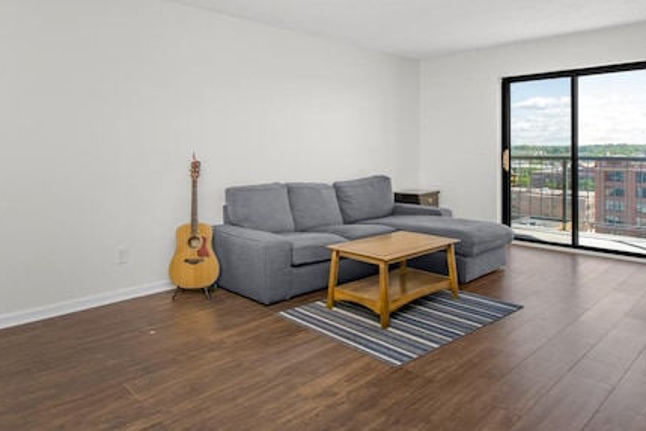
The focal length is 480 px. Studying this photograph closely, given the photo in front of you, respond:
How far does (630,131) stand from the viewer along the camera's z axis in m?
5.29

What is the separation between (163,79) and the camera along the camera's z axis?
12.3 ft

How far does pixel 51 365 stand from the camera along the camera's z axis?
2.50 meters

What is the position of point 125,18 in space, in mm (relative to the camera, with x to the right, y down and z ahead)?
(-1532, -1526, 3434)

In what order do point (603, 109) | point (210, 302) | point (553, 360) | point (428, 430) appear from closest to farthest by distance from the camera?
point (428, 430)
point (553, 360)
point (210, 302)
point (603, 109)

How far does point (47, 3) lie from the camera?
3.00 m

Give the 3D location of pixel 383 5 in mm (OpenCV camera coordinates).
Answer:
(510, -1811, 4028)

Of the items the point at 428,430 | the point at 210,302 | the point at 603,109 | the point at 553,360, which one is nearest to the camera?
the point at 428,430

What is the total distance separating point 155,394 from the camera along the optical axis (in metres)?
2.27

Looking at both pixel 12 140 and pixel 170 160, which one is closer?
pixel 12 140

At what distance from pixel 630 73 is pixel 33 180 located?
5.73 meters

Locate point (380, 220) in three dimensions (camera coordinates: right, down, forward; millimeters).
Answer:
(586, 41, 5159)

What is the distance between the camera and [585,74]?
17.8 feet

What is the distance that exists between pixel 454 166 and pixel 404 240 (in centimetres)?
285

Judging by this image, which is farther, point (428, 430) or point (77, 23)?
point (77, 23)

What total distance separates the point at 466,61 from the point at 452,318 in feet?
12.9

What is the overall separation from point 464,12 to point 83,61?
3.30 metres

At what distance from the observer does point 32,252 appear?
3.10m

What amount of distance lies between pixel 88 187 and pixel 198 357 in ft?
5.23

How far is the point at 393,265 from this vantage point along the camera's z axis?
4.49 meters

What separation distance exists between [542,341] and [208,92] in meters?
3.13

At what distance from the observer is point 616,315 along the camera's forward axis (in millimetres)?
3572

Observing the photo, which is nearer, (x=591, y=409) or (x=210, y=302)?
(x=591, y=409)
